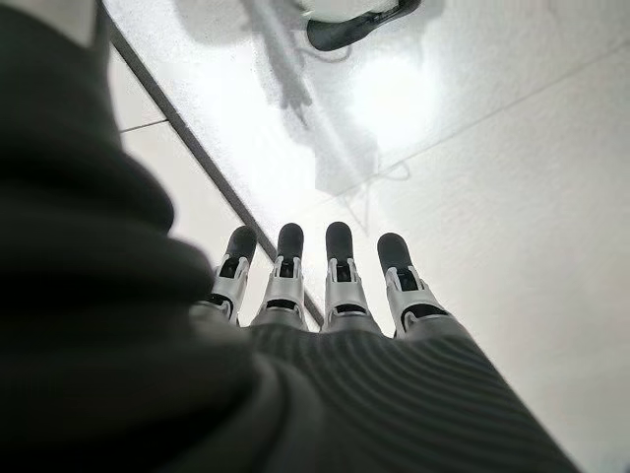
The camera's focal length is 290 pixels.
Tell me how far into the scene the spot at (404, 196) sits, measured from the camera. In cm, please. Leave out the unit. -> 58.7
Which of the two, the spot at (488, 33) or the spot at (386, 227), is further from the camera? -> spot at (386, 227)
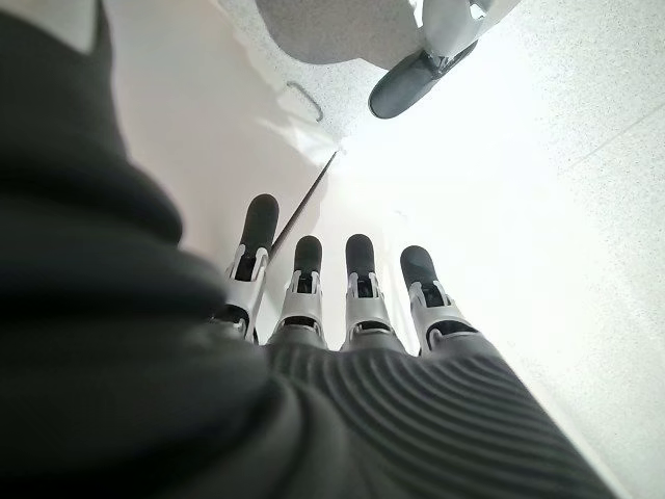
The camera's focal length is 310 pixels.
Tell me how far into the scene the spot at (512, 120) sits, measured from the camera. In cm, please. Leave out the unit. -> 51.0
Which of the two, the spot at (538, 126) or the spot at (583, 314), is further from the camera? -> spot at (583, 314)
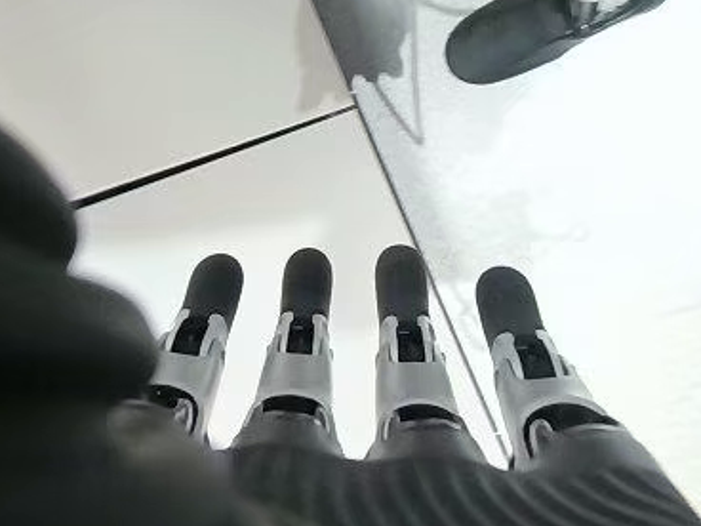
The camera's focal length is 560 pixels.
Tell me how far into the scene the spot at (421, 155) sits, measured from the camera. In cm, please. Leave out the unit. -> 56.7
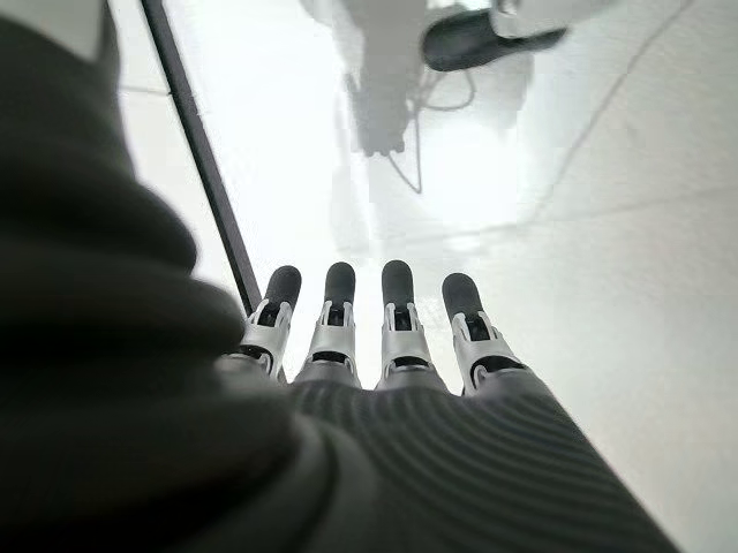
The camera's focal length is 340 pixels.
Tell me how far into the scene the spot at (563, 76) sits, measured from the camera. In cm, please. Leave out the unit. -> 44.1
